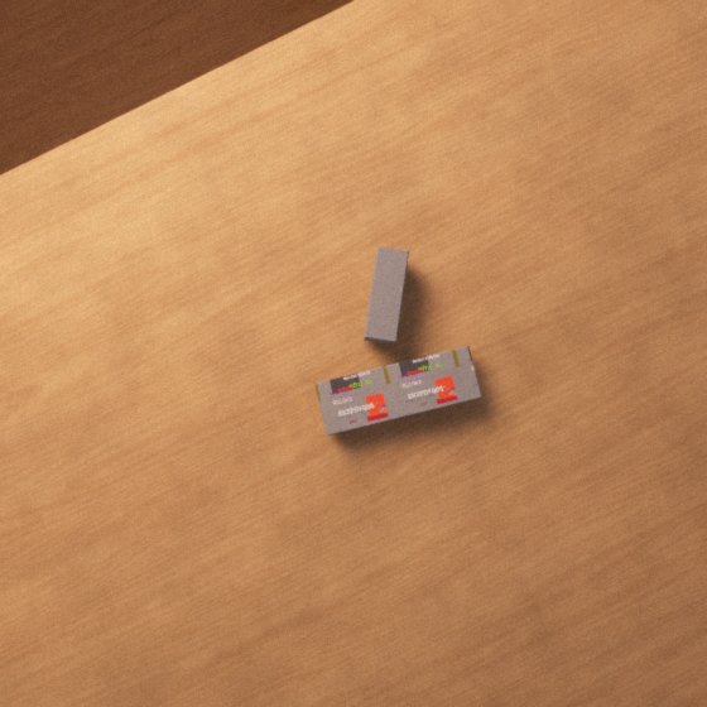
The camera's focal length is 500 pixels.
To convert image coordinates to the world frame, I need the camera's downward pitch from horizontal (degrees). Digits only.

88

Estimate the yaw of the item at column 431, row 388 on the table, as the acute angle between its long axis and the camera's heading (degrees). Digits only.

72

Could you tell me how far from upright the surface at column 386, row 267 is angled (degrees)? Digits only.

90

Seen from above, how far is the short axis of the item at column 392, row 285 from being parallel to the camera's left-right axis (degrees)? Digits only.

4

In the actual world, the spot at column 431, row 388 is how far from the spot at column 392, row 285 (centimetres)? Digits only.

8

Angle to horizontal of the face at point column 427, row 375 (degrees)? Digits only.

0

